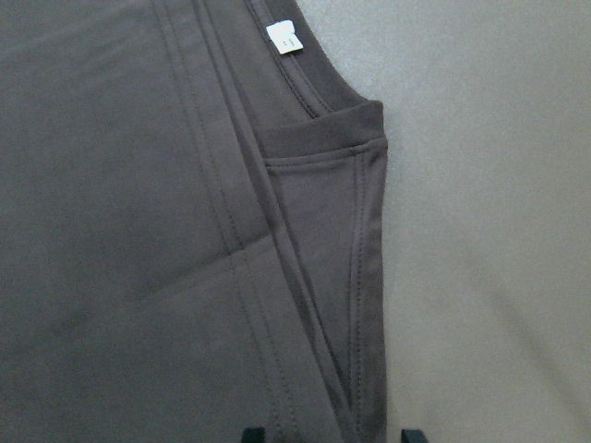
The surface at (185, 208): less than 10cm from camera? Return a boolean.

False

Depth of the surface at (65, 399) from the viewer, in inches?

6.8

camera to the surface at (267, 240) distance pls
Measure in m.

0.185

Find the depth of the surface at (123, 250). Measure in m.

0.189

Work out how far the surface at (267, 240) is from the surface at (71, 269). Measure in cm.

8.8

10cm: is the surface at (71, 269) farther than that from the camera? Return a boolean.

True

